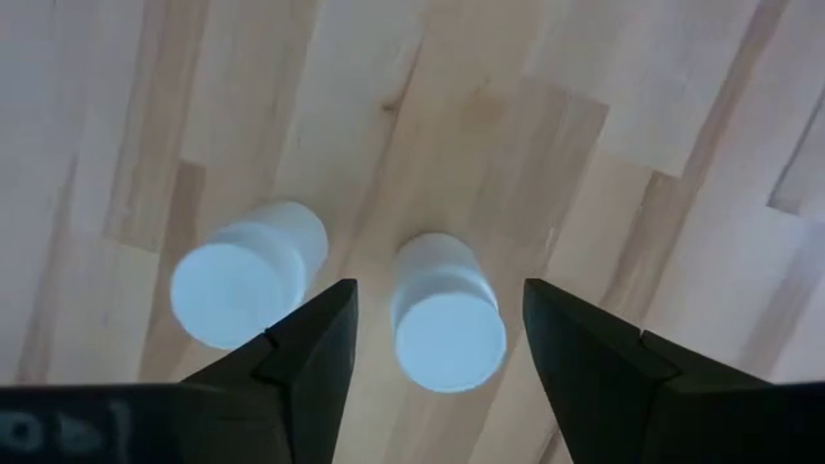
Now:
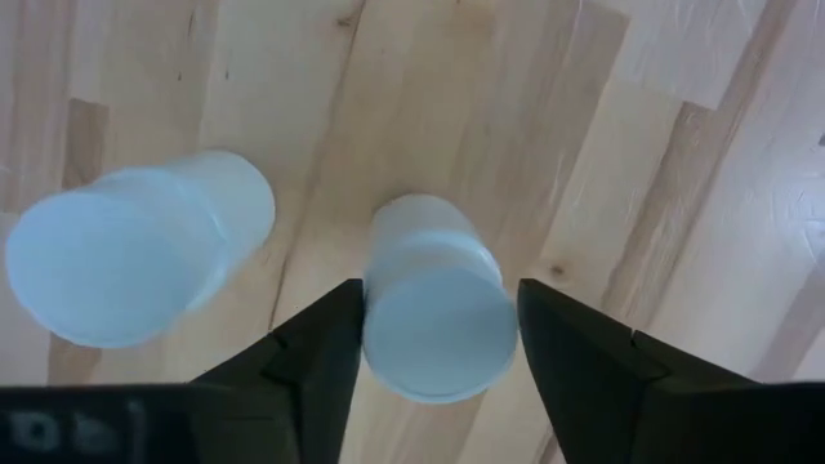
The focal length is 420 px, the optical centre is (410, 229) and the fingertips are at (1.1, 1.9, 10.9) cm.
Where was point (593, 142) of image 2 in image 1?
[581, 200]
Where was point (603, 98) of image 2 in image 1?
[589, 167]
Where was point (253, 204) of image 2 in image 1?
[315, 244]
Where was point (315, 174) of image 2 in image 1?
[360, 219]
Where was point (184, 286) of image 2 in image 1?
[281, 308]
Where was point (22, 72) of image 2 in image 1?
[147, 141]
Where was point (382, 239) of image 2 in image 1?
[405, 268]
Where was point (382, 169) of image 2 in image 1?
[412, 215]
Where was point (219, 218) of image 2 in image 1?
[299, 257]
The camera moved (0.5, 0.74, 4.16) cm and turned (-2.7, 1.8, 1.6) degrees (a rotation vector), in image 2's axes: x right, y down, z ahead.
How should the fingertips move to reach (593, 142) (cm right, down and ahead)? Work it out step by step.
Match in image 1: (581, 200)
Lens distortion: small
With the camera's turn undone = (581, 200) rotated by (2.7, -1.8, -1.6) degrees = (565, 176)
Shift in y = 176 - 142 = 34 px
Pixels from centre = 176 - 229 = -53 px
Depth = (focal length × move down - pixels from centre × move ahead) / shift = (420 × 0.74 - (-53) × 4.16) / 34 = (310.8 - (-220.48)) / 34 = 531.28 / 34 = 15.6 cm
Right of the camera = (x - centre x) × depth / focal length = (593 - 410) × 15.6 / 420 = 6.8 cm
Down from the camera = (y - centre y) × depth / focal length = (142 - 229) × 15.6 / 420 = -3.2 cm
From the fingertips = (right, down, depth) - fingertips = (6.8, -3.2, 15.6) - (1.1, 1.9, 10.9) = (5.7, -5.1, 4.7) cm
Between the fingers? no
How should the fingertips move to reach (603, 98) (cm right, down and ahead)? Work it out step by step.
Match in image 1: (589, 167)
Lens distortion: small
With the camera's turn undone = (589, 167) rotated by (2.7, -1.8, -1.6) degrees = (573, 143)
Shift in y = 143 - 98 = 45 px
Pixels from centre = 143 - 229 = -86 px
Depth = (focal length × move down - pixels from centre × move ahead) / shift = (420 × 0.74 - (-86) × 4.16) / 45 = (310.8 - (-357.76)) / 45 = 668.56 / 45 = 14.9 cm
Right of the camera = (x - centre x) × depth / focal length = (603 - 410) × 14.9 / 420 = 6.8 cm
Down from the camera = (y - centre y) × depth / focal length = (98 - 229) × 14.9 / 420 = -4.6 cm
From the fingertips = (right, down, depth) - fingertips = (6.8, -4.6, 14.9) - (1.1, 1.9, 10.9) = (5.7, -6.5, 4.0) cm
Between the fingers? no
